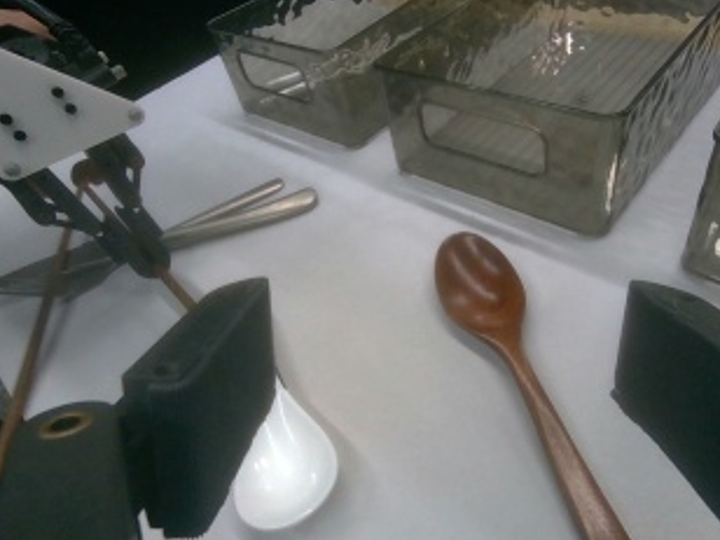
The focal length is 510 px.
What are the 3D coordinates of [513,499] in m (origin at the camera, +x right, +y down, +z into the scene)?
(0.059, 0.089, 0.191)

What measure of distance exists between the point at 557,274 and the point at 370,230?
0.382ft

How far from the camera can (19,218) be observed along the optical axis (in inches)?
16.60

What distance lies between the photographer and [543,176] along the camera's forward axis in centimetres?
26.5

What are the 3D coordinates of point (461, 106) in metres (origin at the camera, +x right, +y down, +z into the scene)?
(0.055, -0.088, 0.271)

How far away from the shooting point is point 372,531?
0.645 feet

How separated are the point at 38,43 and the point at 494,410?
0.247 m

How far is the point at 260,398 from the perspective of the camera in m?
0.090

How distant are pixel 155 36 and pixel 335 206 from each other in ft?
2.180

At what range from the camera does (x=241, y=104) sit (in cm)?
46.4

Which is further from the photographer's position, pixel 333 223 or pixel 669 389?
pixel 333 223

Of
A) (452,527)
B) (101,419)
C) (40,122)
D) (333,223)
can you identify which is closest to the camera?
(101,419)

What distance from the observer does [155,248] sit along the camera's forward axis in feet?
1.027

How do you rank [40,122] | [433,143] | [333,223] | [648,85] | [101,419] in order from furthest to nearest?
[333,223]
[433,143]
[648,85]
[40,122]
[101,419]

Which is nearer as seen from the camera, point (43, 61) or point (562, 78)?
point (43, 61)

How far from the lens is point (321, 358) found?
0.853 feet

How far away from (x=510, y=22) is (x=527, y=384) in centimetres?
31.7

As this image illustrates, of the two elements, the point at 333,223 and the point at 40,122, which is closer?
the point at 40,122

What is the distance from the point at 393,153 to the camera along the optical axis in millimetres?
345

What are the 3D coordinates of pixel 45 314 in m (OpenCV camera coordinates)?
(-0.194, 0.028, 0.329)

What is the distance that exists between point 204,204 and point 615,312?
284 millimetres

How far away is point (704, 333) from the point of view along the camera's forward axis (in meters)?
0.074

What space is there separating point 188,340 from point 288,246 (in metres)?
0.255
